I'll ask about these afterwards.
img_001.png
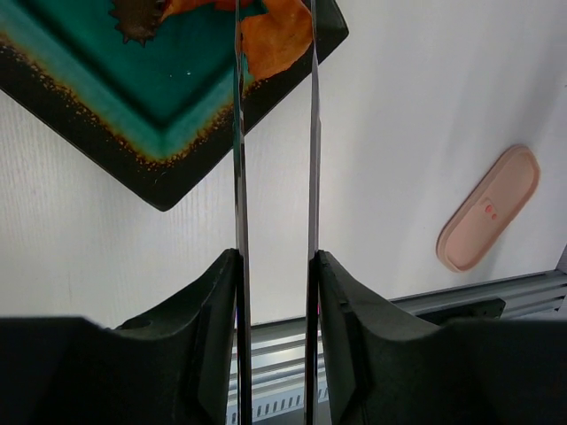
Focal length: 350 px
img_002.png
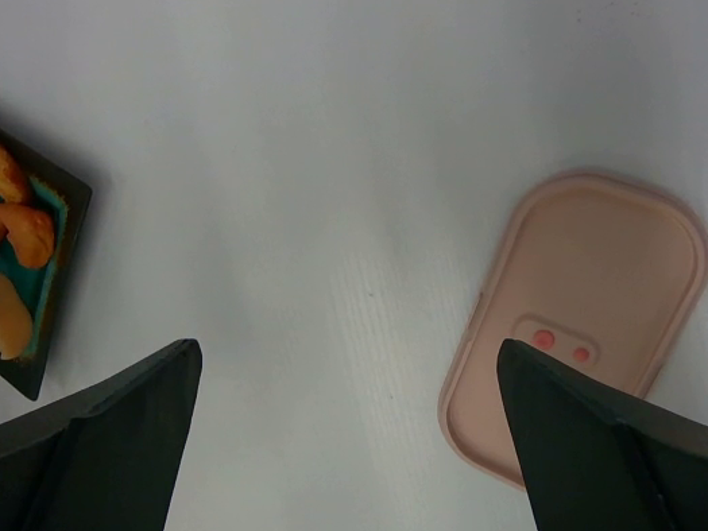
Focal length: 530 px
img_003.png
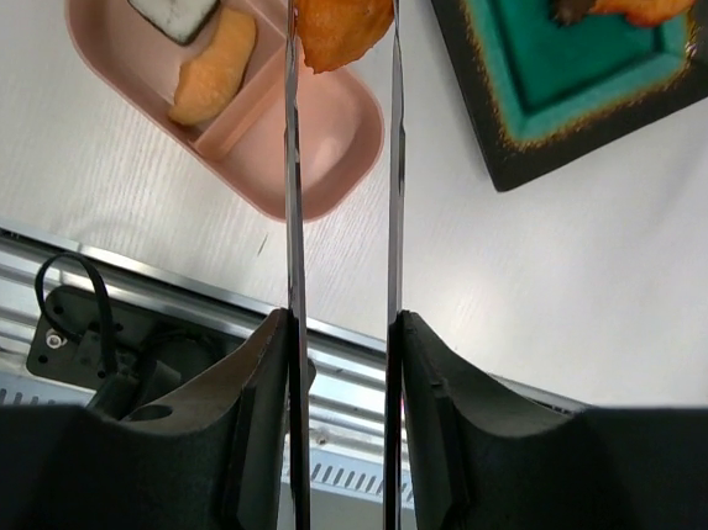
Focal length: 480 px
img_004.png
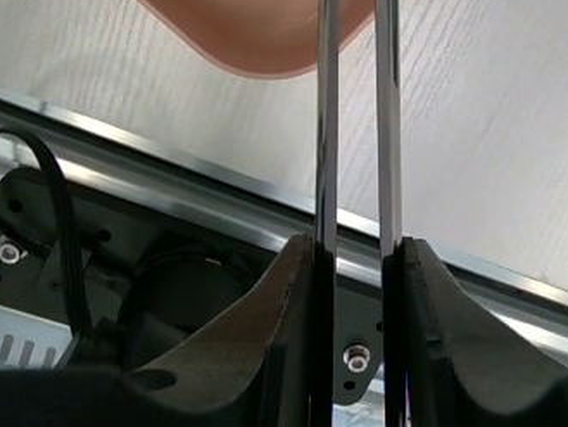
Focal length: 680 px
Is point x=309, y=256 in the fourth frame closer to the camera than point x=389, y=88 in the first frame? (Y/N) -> Y
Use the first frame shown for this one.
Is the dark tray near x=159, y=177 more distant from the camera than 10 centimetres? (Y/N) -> Y
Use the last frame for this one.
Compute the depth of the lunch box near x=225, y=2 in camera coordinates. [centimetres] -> 27.4 centimetres
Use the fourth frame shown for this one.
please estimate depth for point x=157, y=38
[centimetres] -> 28.8 centimetres
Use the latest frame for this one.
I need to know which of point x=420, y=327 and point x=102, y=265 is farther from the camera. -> point x=102, y=265
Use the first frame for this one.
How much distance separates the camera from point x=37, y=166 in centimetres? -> 24.1 centimetres
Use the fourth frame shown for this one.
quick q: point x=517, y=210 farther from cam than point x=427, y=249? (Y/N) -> Y
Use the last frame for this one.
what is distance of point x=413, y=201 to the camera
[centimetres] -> 31.9 centimetres
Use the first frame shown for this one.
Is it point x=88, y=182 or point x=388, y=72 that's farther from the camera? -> point x=388, y=72
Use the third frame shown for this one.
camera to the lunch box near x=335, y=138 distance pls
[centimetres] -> 33.8 centimetres
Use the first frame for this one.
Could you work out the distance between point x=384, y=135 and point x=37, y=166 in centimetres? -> 30.2 centimetres
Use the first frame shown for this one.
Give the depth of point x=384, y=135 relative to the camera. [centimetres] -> 35.3 centimetres
